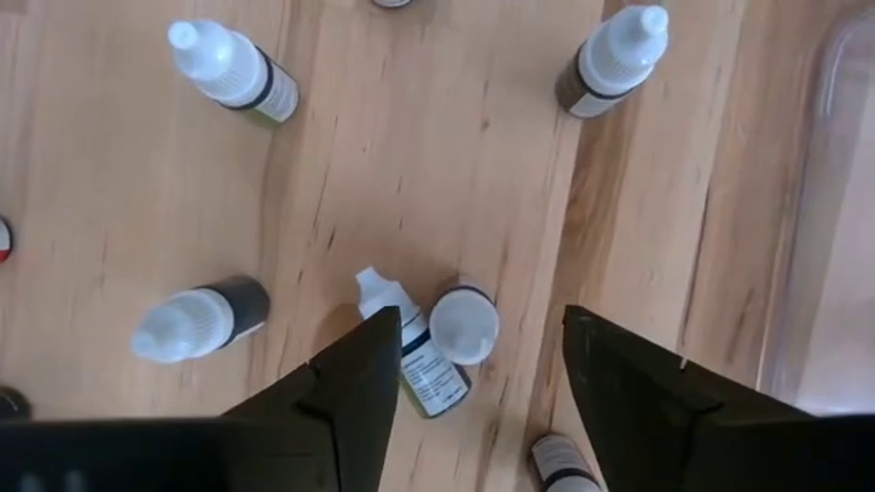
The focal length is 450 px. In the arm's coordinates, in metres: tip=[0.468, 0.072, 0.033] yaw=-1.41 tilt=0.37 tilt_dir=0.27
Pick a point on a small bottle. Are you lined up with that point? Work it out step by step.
Small bottle: at (213, 313)
Going straight down, the gripper lands at: (486, 321)
Offset right in the image ≈ -0.071 m
Offset up in the image ≈ 0.001 m
Image right, in the arm's axes = (cos(yaw), sin(yaw)) = (cos(-1.41), sin(-1.41)) = (0.160, -0.987)
Image up, in the arm's axes = (-sin(yaw), cos(yaw)) = (0.987, 0.160)
Move = offset right × image right + offset up × image up = -0.071 × (0.160, -0.987) + 0.001 × (0.987, 0.160) = (-0.010, 0.070) m
Goal = tip + move = (0.468, 0.072) + (-0.010, 0.070) = (0.458, 0.142) m
Distance to move = √((-0.010)² + 0.070²) = 0.071 m
Lined up (within 0.02 m)? 0.071 ≥ 0.02, so no
